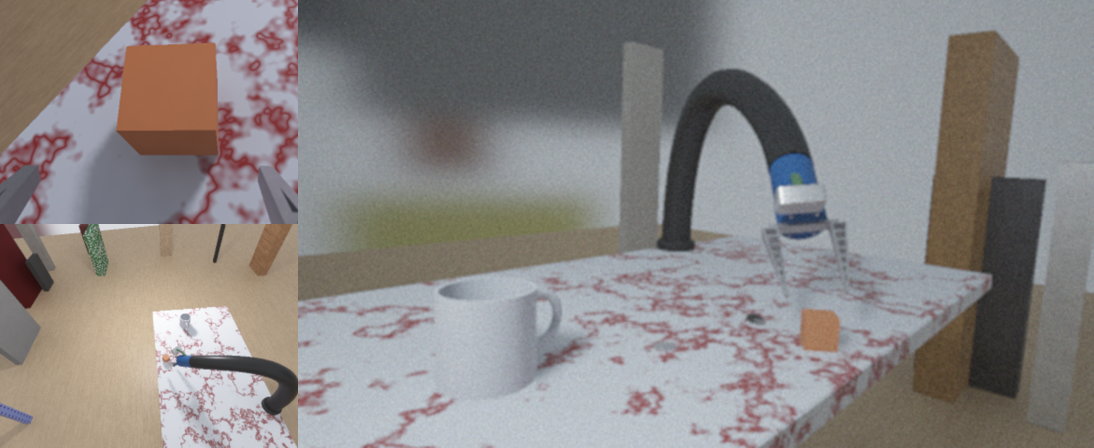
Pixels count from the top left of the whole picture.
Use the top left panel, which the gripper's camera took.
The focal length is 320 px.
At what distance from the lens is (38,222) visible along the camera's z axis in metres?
0.157

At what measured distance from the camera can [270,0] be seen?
0.569 feet

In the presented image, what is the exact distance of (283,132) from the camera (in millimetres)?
145

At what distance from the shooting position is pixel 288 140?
0.144 m

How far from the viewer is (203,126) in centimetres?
11.6

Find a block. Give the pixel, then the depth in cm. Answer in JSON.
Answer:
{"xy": [169, 100], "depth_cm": 12.3}
